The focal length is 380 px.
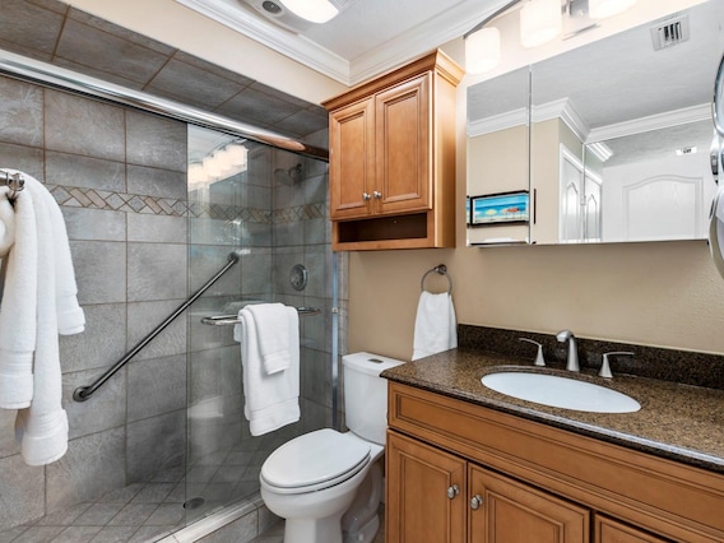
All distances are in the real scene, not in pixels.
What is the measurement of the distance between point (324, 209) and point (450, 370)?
1.25 metres

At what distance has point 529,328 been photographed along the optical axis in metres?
1.59

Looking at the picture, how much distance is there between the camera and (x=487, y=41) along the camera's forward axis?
162 centimetres

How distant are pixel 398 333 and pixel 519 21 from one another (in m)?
1.55

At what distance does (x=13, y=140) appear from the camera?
1807mm

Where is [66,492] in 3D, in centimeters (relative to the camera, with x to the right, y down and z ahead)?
(-152, 114, 196)

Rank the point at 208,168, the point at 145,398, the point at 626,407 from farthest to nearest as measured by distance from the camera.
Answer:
the point at 145,398
the point at 208,168
the point at 626,407

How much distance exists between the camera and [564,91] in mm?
1450

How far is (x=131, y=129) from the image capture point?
7.13 ft

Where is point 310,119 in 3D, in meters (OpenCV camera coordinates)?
(-0.32, -0.94, 2.33)

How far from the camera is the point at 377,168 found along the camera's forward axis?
181 centimetres

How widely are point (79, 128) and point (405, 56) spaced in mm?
1757

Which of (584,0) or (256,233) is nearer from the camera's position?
(584,0)

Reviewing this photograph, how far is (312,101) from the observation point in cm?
208

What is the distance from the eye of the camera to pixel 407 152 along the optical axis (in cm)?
171

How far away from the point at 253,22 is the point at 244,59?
168 mm

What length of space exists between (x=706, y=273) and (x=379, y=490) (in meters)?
1.67

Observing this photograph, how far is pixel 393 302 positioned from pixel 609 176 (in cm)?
116

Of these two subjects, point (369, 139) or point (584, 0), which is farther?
point (369, 139)

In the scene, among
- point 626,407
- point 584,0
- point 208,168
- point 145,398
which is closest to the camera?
point 626,407

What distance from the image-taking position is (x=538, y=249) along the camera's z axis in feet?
5.14

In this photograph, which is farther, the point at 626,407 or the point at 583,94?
the point at 583,94

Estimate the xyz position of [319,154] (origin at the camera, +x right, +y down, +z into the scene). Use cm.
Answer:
(-24, -66, 214)
